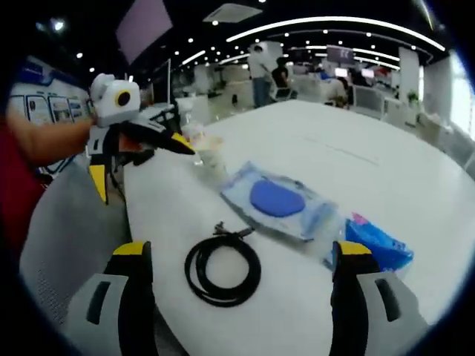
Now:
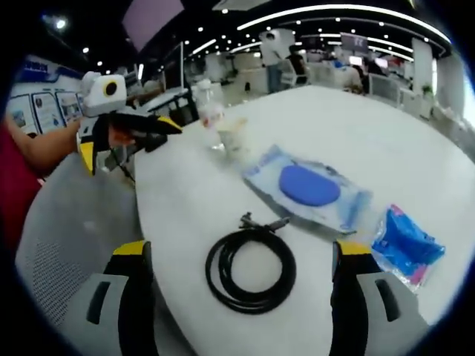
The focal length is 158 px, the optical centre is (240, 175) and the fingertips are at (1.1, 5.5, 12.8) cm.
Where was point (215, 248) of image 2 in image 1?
[193, 251]
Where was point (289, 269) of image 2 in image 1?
[255, 270]
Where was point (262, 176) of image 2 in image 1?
[235, 191]
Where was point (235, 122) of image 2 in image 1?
[212, 142]
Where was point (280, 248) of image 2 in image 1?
[247, 252]
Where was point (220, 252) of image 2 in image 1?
[197, 255]
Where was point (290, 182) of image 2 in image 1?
[259, 195]
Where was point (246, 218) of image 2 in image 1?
[219, 226]
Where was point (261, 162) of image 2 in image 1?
[235, 177]
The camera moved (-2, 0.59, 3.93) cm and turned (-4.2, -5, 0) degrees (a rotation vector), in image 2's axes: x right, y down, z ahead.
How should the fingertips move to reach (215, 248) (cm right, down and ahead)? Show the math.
Match in image 1: (193, 251)
Lens distortion: too large to triangulate
Depth by eye ≈ 18.2 cm
Right of the camera ≈ -3.1 cm
Down from the camera ≈ 9.3 cm
Offset = (right, down, depth) − fingertips = (-3.1, 9.3, 18.2) − (1.1, 5.5, 12.8) = (-4.2, 3.8, 5.4) cm
Between the fingers? no
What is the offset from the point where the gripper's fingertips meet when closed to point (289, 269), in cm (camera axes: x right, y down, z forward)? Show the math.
Match in image 1: (255, 270)
Lens distortion: too large to triangulate
Depth by eye ≈ 14.6 cm
Right of the camera ≈ 5.5 cm
Down from the camera ≈ 10.4 cm
Offset = (right, down, depth) − fingertips = (5.5, 10.4, 14.6) − (1.1, 5.5, 12.8) = (4.4, 4.9, 1.8) cm
Between the fingers? no
